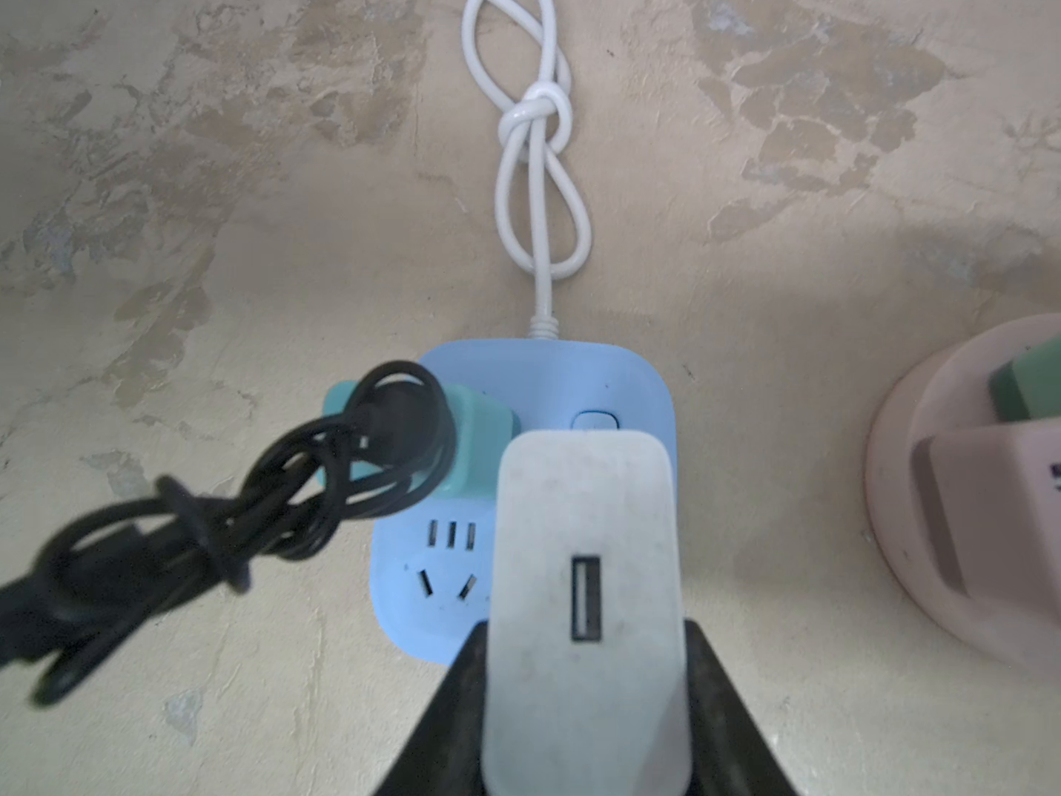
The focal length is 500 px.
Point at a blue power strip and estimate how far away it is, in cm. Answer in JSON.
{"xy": [566, 383], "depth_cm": 16.5}
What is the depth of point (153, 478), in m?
0.212
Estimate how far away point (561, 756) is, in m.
0.074
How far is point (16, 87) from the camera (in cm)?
26.8
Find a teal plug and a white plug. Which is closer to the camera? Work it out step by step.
Teal plug: at (471, 466), depth ≈ 13.1 cm
White plug: at (586, 670), depth ≈ 7.8 cm
Comparison: 7.8 < 13.1
Answer: white plug
